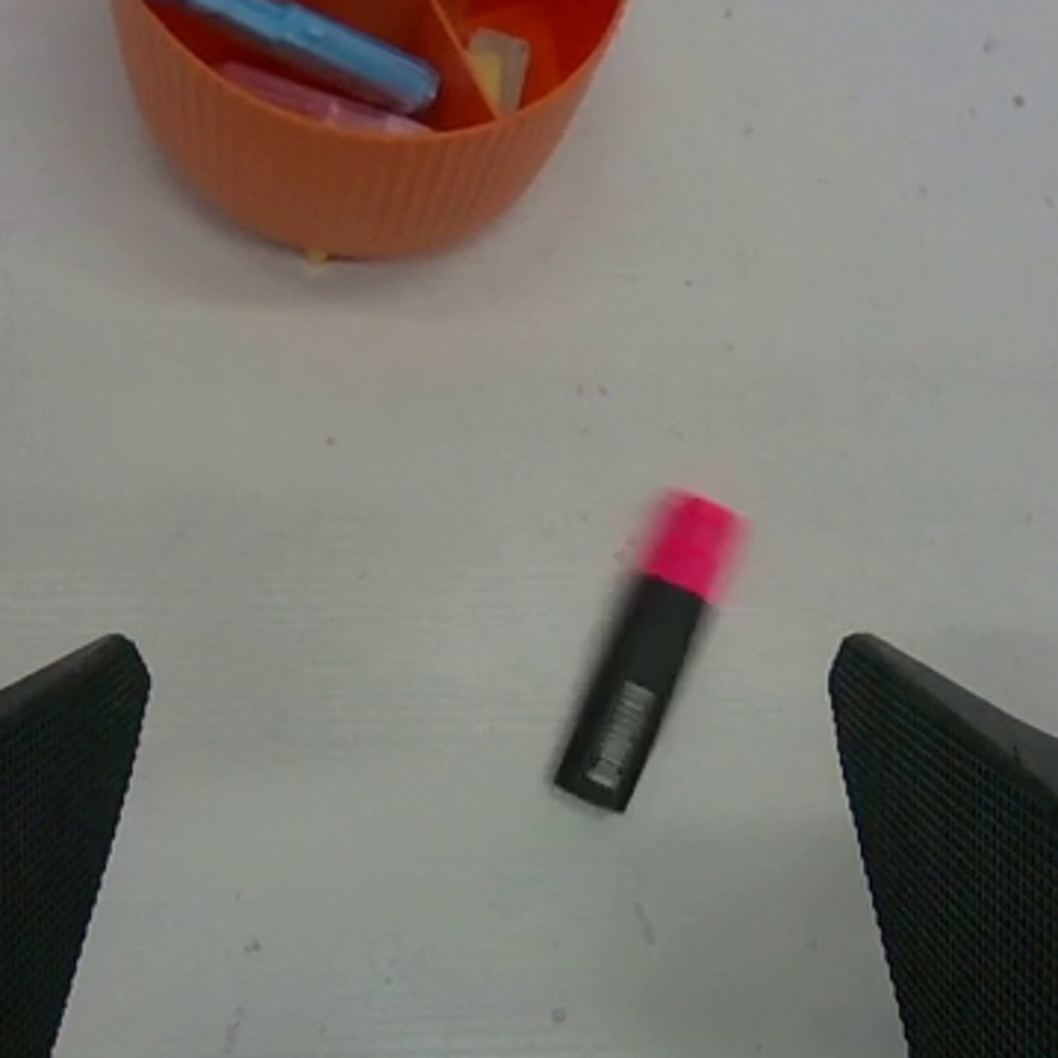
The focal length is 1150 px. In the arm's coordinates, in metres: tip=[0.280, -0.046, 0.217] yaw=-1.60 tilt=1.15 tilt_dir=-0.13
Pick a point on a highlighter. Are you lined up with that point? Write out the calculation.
Highlighter: pixel (691, 537)
Going straight down, the gripper lands at: (342, 803)
Gap right in the image ≈ 0.111 m
Gap up in the image ≈ 0.088 m
Image right, in the arm's axes = (cos(yaw), sin(yaw)) = (cos(-1.60), sin(-1.60)) = (-0.029, -1.000)
Image up, in the arm's axes = (-sin(yaw), cos(yaw)) = (1.000, -0.029)
Move = gap right × image right + gap up × image up = 0.111 × (-0.029, -1.000) + 0.088 × (1.000, -0.029) = (0.085, -0.114) m
Goal = tip + move = (0.280, -0.046) + (0.085, -0.114) = (0.365, -0.160) m
Distance to move = √(0.085² + (-0.114)²) = 0.142 m
Lined up (within 0.02 m)? 0.142 ≥ 0.02, so no
